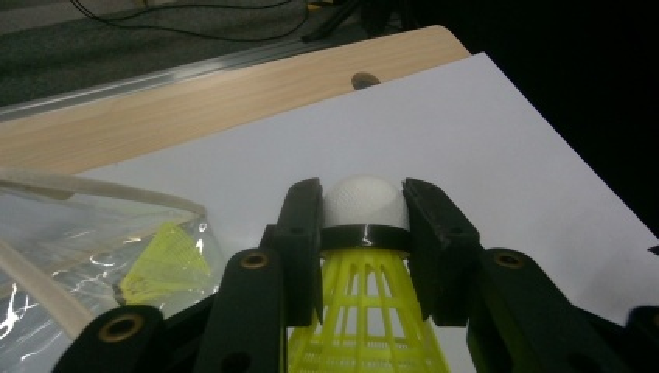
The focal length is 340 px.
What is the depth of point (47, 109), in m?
1.035
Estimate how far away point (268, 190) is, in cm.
37.2
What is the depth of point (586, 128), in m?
0.867
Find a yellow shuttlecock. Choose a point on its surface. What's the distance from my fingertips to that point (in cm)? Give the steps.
Where the fingertips would meet: at (360, 206), depth ≈ 11.2 cm
Yellow shuttlecock: at (170, 269), depth ≈ 27.5 cm
Ahead = object depth - fingertip depth = 27.5 - 11.2 = 16.3 cm
Right of the fingertips ≈ -14.1 cm
Down from the fingertips ≈ 6.2 cm
Straight-line distance = sqrt(ahead^2 + right^2 + down^2) = sqrt(16.3^2 + (-14.1)^2 + 6.2^2) = 22.4 cm
